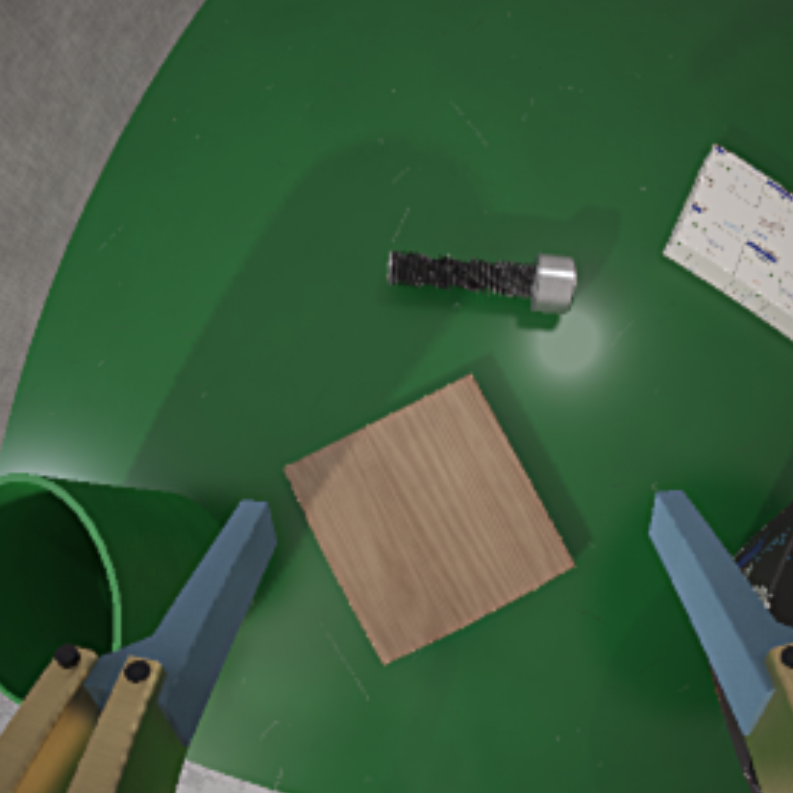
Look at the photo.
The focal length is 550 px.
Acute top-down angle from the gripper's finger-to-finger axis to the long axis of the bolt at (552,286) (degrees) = 7 deg
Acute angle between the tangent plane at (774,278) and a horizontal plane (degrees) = 1 deg
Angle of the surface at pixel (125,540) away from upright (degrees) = 0 deg
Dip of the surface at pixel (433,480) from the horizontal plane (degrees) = 0 deg
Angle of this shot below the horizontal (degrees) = 78 deg
